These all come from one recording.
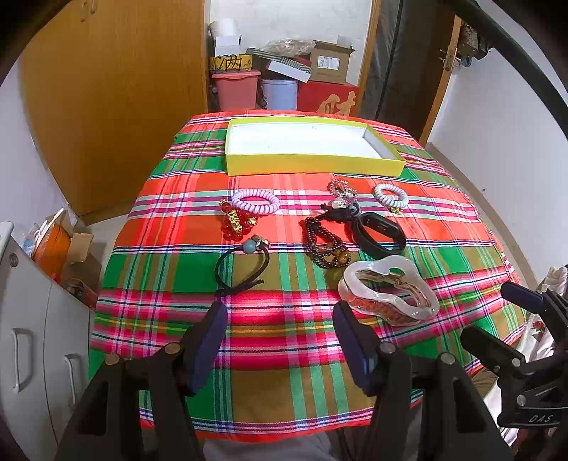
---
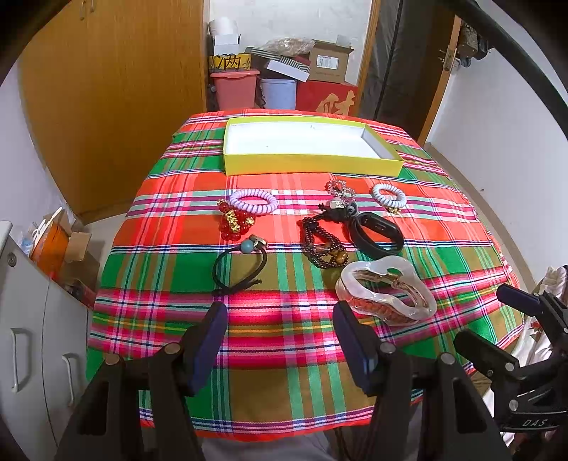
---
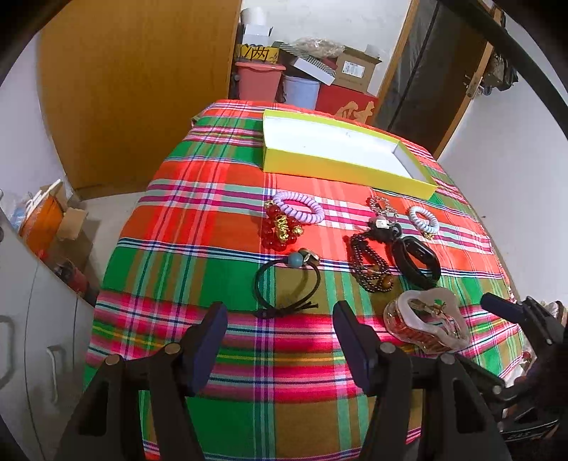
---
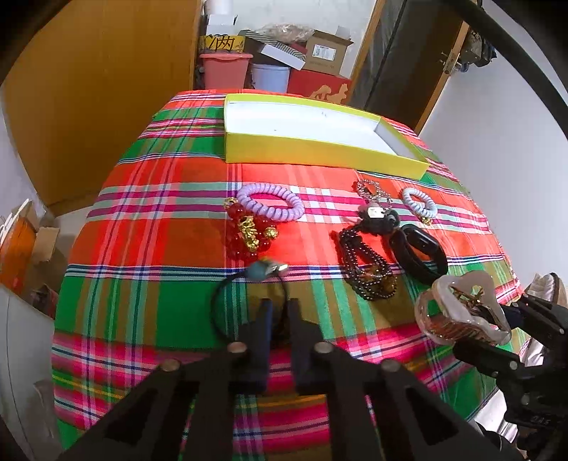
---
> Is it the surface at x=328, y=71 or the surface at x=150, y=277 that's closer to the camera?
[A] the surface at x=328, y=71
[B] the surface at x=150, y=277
[B]
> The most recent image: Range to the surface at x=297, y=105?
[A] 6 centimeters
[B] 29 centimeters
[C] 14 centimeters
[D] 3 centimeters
[B]
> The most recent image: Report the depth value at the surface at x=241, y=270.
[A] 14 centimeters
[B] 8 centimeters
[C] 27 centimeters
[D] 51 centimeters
[A]
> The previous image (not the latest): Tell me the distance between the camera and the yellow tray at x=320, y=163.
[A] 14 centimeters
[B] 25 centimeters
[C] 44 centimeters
[B]
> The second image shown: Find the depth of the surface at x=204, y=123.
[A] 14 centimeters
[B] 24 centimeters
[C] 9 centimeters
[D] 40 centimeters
[D]
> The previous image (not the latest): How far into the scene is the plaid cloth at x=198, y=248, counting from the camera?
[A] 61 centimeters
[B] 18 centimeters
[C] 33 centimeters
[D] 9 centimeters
[B]
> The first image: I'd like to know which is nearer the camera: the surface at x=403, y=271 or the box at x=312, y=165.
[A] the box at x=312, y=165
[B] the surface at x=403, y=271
[B]
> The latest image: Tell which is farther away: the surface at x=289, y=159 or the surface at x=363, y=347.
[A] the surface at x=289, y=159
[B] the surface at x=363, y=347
[A]
